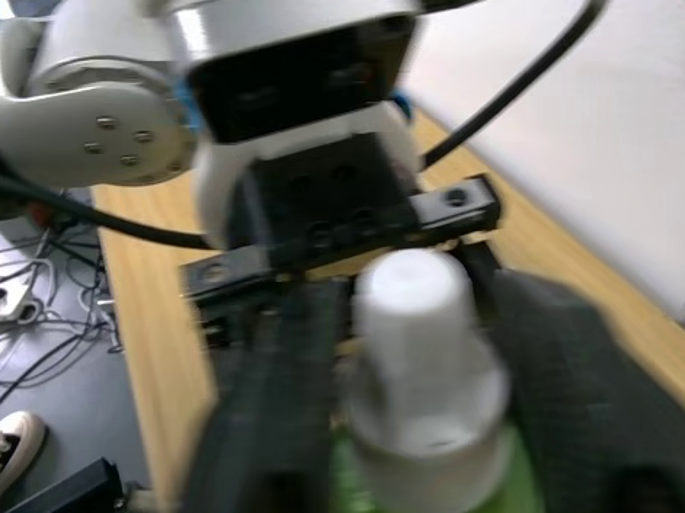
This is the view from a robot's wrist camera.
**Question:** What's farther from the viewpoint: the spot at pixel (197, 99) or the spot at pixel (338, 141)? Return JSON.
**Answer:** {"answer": "spot at pixel (338, 141)"}

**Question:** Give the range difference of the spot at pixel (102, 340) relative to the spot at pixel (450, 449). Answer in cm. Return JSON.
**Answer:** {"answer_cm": 105.6}

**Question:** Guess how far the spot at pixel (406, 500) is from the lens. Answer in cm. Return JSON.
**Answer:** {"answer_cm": 8.6}

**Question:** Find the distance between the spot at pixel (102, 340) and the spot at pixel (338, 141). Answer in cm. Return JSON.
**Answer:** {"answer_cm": 111.2}

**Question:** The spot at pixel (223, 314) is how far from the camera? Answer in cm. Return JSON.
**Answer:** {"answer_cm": 13.2}

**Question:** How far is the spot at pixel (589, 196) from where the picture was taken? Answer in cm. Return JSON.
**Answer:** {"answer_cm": 36.1}

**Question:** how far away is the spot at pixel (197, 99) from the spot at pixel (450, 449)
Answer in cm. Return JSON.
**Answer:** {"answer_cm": 7.1}

